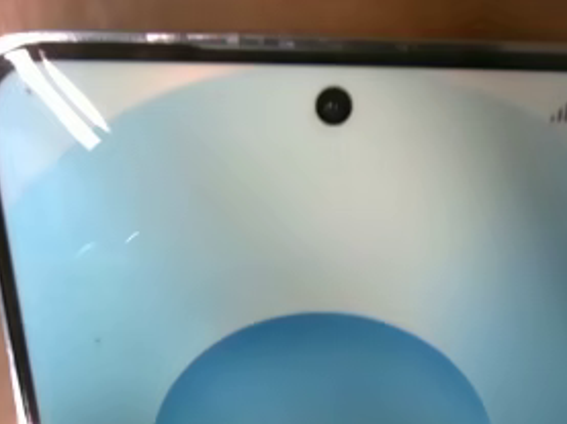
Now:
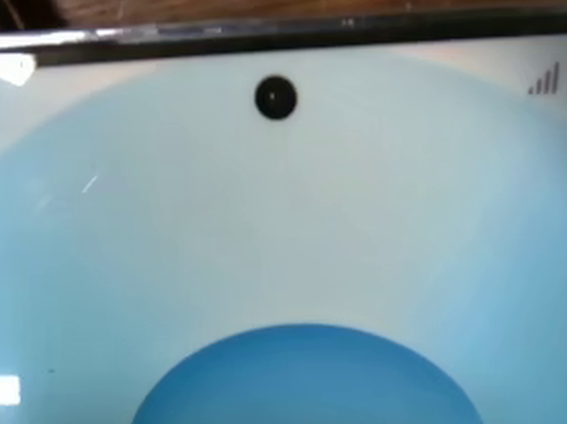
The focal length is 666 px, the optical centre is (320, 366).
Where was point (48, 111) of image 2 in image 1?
moved
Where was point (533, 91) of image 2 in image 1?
moved
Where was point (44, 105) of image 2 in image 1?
moved
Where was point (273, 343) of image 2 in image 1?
moved
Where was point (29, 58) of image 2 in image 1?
moved
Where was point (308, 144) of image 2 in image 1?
moved
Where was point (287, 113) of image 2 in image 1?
moved
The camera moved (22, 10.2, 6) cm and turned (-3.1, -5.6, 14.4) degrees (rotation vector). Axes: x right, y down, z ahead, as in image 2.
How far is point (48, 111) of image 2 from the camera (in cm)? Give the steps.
Match in image 1: it moved, so can't triangulate
Depth ~ 5.6 cm
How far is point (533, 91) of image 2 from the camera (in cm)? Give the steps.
Match in image 1: it moved, so can't triangulate
Depth ~ 5.5 cm
